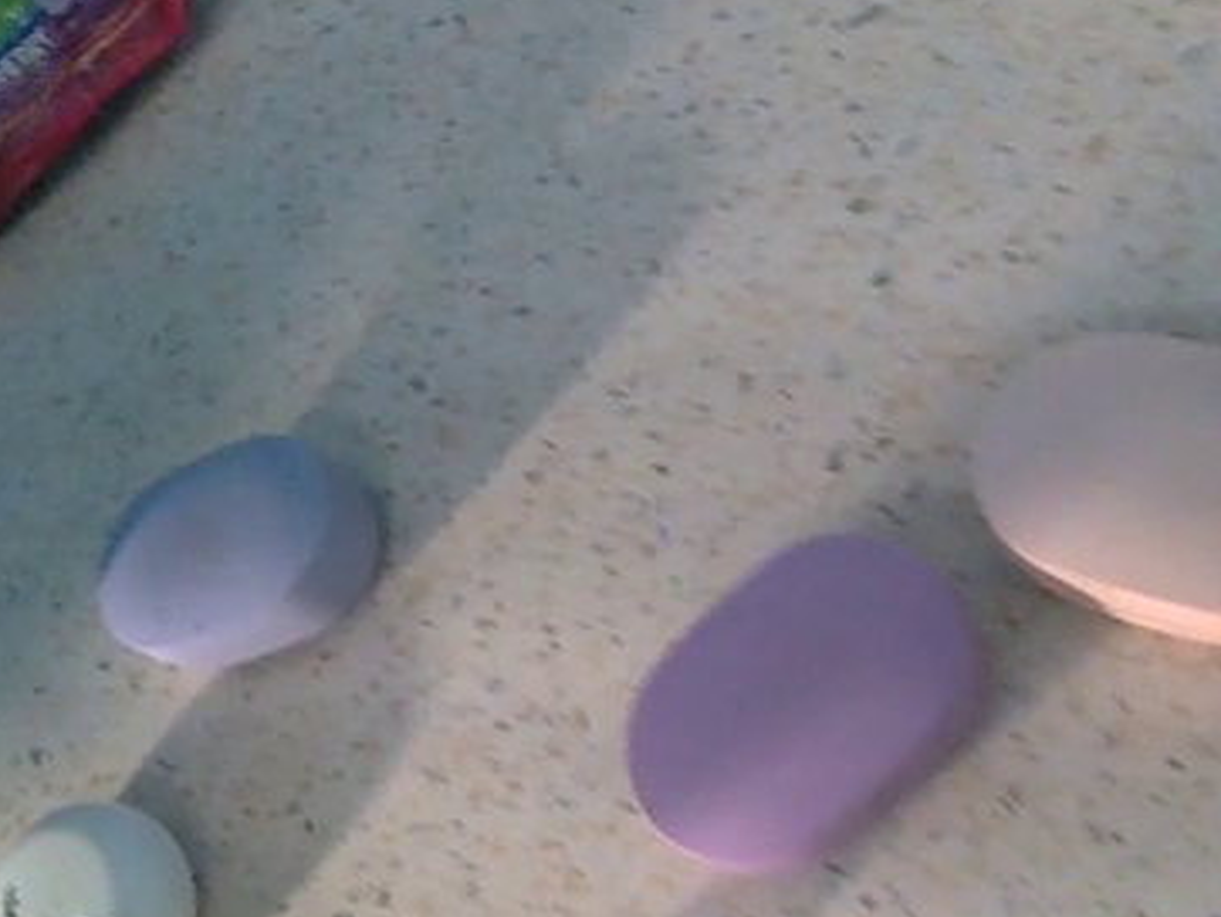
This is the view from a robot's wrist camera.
Input: Is a small rightward camera yaw a good way to centre the lilac case at column 241, row 549?
Output: no
Input: Imagine arms parked at each side of the frame. Which arm, left or right, would need to stretch less to reach the purple case at column 806, row 695?
Output: right
Input: Which way, left or right, is the wrong direction to pan the camera to centre the round white case at column 86, row 911?
Output: right
Input: If the camera pans right, will the purple case at column 806, row 695 drift toward the middle of the frame?
Output: yes
